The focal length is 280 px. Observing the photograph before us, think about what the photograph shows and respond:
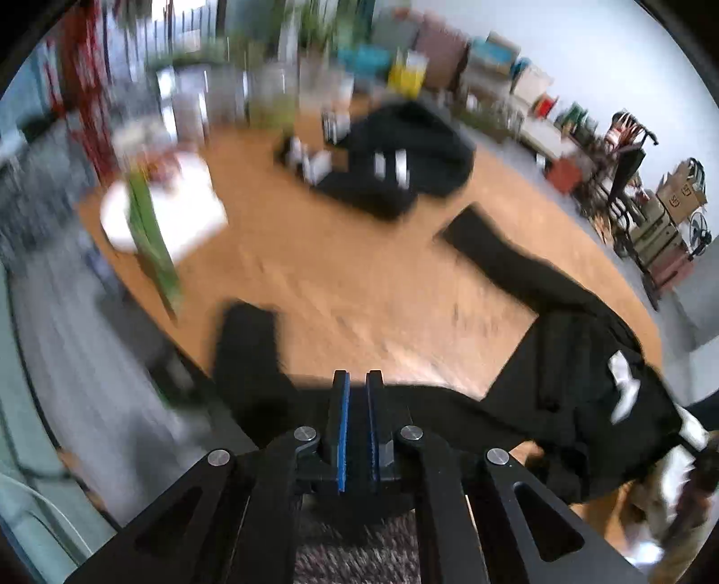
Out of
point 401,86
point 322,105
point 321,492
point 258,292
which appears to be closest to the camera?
point 321,492

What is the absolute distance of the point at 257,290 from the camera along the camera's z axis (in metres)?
0.281

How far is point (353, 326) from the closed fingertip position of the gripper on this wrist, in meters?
0.157

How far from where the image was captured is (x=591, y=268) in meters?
0.476

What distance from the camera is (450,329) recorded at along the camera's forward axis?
0.310 metres

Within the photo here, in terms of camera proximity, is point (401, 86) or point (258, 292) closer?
point (258, 292)

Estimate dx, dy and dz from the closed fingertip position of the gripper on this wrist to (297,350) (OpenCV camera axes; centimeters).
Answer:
(-5.8, 0.4, 13.3)

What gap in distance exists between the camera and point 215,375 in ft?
0.763

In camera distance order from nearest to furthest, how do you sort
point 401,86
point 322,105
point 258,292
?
point 258,292
point 322,105
point 401,86

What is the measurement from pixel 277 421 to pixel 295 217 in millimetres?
245

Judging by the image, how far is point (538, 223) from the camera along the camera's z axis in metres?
0.479

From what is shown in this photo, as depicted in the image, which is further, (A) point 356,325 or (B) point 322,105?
(B) point 322,105

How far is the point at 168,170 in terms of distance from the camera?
0.292m

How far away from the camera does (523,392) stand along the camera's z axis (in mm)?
288

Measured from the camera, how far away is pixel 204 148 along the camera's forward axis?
1.228 feet

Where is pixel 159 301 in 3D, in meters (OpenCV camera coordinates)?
(-0.221, -0.010, 0.252)

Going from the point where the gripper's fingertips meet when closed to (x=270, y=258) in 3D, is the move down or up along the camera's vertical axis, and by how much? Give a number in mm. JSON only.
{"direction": "up", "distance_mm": 94}

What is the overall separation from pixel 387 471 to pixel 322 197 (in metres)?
0.360

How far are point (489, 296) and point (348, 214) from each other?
221mm

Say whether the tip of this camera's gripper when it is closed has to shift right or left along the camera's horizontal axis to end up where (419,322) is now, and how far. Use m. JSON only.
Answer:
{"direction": "right", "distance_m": 0.069}

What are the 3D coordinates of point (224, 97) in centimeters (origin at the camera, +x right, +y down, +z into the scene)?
(-23.9, -38.5, 34.3)

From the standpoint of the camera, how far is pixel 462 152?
0.390m

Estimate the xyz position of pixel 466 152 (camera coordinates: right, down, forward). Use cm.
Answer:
(18.8, -27.4, 39.4)

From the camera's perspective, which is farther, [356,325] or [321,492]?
[356,325]

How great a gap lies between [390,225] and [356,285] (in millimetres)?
112

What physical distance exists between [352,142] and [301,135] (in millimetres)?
111

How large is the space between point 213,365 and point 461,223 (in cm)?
38.5
